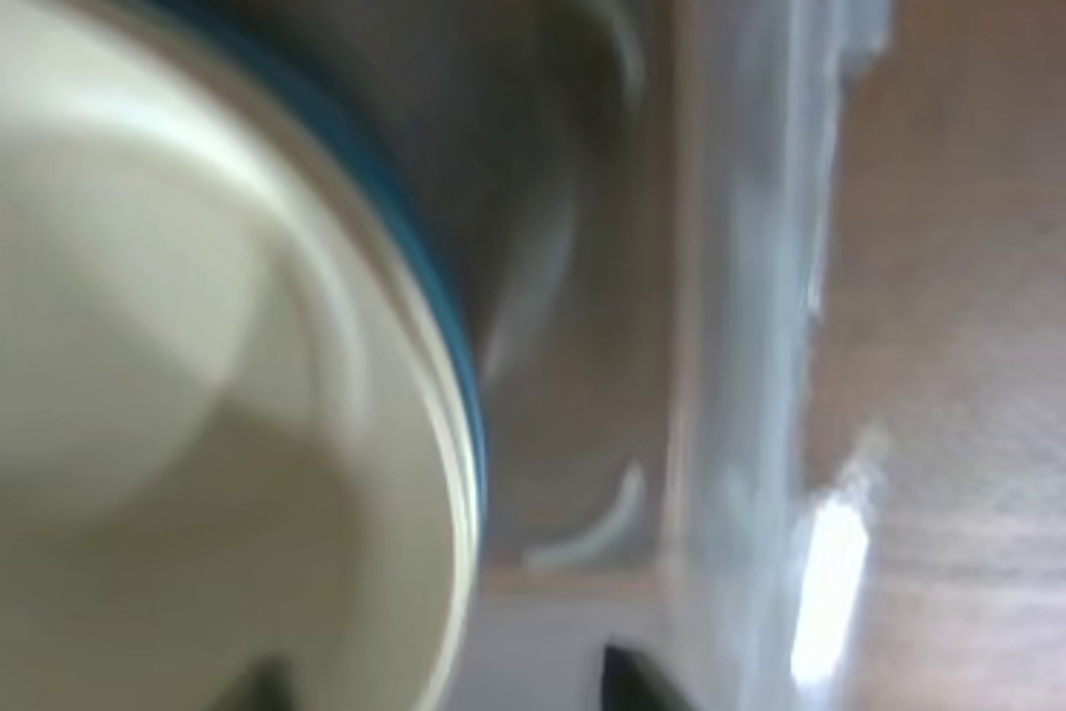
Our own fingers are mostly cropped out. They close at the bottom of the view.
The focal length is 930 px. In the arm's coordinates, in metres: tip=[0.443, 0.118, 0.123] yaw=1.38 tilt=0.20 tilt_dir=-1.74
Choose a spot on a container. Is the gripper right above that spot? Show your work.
Container: at (586, 18)
Going straight down, the gripper lands at: (480, 482)
Error right in the picture ≈ 0.008 m
Error up in the picture ≈ 0.055 m
Picture right, in the arm's axes = (cos(yaw), sin(yaw)) = (cos(1.38), sin(1.38)) = (0.190, 0.982)
Picture up, in the arm's axes = (-sin(yaw), cos(yaw)) = (-0.982, 0.190)
Move = error right × picture right + error up × picture up = 0.008 × (0.190, 0.982) + 0.055 × (-0.982, 0.190) = (-0.052, 0.018) m
New position = tip + move = (0.443, 0.118) + (-0.052, 0.018) = (0.391, 0.136) m
Distance to move = √((-0.052)² + 0.018²) = 0.055 m
Lined up (within 0.02 m)? 0.055 ≥ 0.02, so no
